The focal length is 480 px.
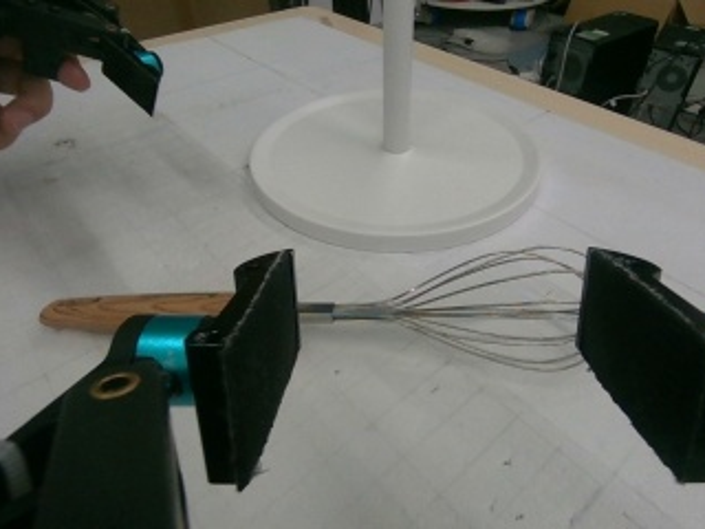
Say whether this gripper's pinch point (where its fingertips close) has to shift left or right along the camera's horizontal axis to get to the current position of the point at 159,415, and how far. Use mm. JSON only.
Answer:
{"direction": "left", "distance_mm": 41}

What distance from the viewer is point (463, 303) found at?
9.60 inches

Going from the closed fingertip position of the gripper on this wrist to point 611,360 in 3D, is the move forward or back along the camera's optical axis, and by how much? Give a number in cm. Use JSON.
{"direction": "back", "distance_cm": 2.4}

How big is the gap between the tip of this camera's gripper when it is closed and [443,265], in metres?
0.158

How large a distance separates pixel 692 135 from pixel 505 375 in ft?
6.305

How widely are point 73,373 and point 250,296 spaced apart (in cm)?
18.5

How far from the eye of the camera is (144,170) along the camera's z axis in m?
0.358

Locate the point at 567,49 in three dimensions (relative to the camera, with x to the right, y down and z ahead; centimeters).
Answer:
(68.7, -68.7, 147.2)

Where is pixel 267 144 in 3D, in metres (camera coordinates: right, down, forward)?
(-0.062, -0.089, 0.358)

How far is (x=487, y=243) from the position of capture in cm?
27.9

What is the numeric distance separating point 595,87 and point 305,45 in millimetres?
1326

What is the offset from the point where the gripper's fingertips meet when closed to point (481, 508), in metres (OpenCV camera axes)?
(0.029, 0.081, 0.058)

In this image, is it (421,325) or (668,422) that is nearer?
(668,422)

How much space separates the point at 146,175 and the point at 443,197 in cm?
21.3

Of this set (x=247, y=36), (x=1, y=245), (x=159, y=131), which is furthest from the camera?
(x=247, y=36)

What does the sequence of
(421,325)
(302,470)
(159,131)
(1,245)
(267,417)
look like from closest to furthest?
(267,417)
(302,470)
(421,325)
(1,245)
(159,131)

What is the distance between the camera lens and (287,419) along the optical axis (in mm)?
201

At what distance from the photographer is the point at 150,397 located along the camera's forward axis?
6.4 centimetres

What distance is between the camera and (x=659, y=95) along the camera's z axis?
1.463 m

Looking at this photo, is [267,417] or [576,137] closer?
[267,417]

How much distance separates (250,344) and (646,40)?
191.6cm

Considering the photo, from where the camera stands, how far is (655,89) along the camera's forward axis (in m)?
1.461

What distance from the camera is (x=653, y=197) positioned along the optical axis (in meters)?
0.304

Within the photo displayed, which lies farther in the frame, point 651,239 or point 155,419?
point 651,239

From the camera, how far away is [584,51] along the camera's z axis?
1.425m

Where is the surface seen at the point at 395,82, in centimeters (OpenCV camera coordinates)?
(2.8, -11.8, 30.8)

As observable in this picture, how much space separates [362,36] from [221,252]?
0.426 metres
